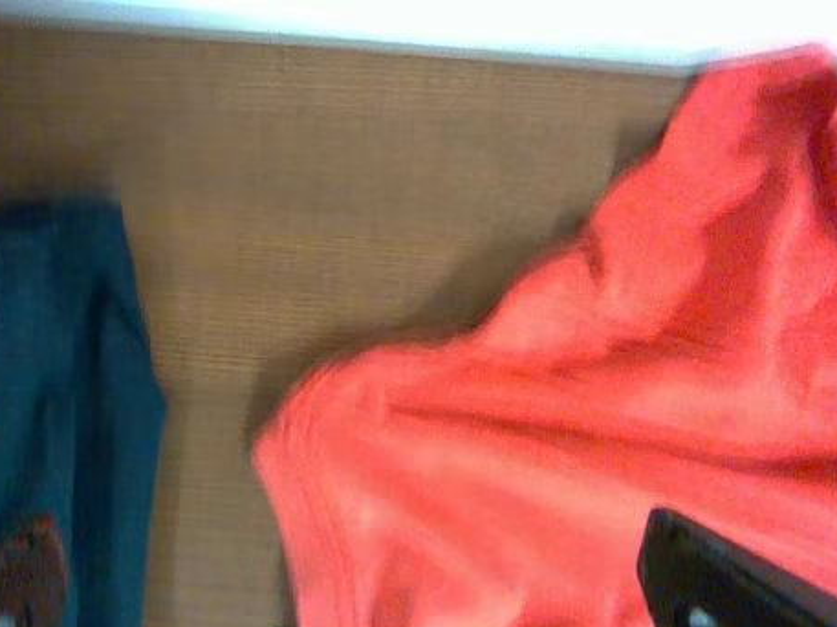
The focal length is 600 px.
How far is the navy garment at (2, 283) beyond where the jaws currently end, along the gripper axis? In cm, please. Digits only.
10.5
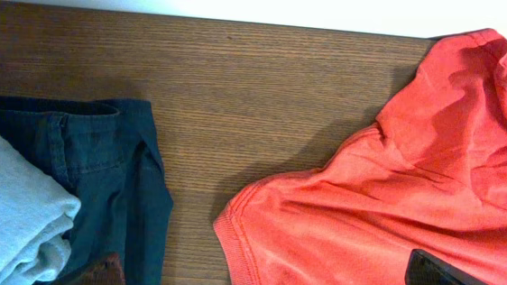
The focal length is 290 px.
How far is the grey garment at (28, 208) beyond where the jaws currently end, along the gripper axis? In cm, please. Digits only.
5.8
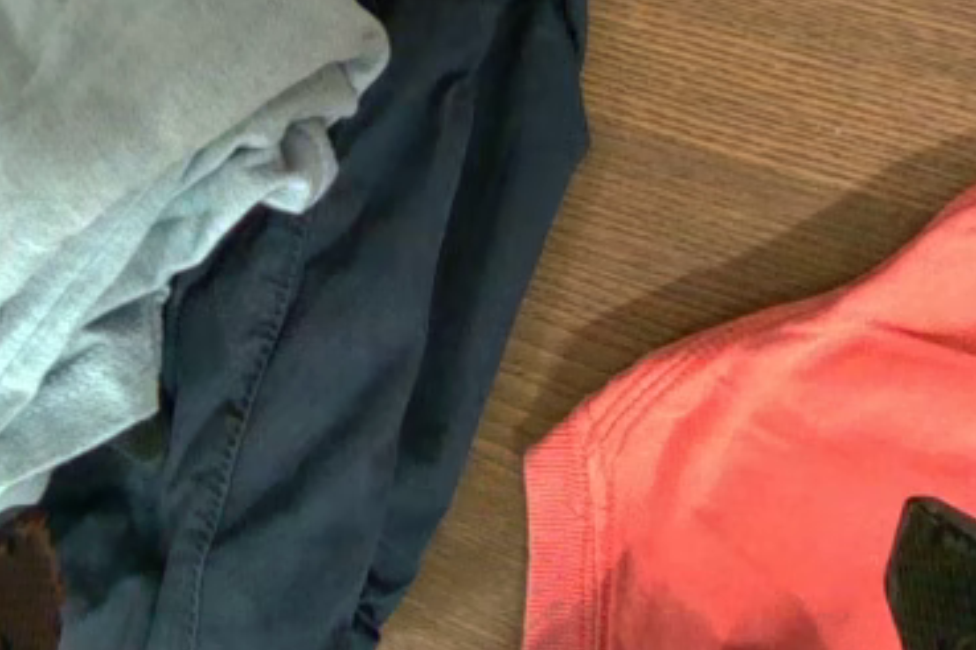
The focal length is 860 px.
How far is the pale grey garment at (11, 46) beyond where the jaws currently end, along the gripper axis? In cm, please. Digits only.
10.9
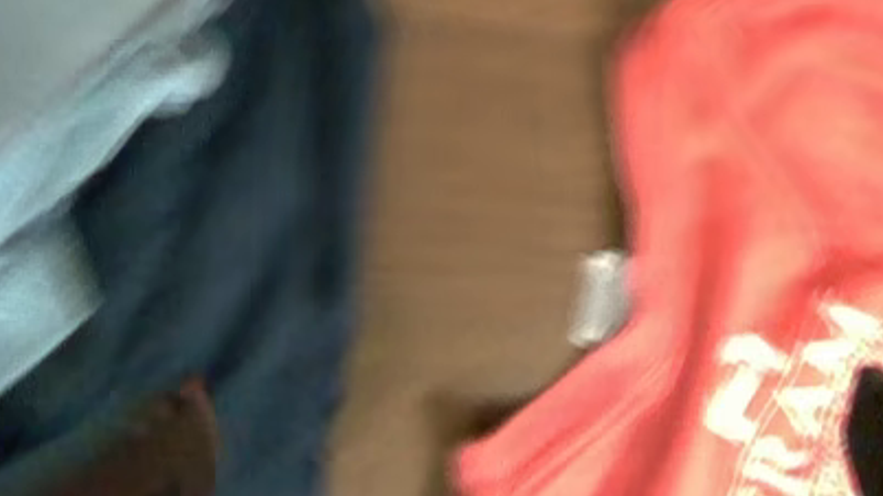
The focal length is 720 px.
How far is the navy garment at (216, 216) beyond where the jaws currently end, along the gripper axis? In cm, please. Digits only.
10.2
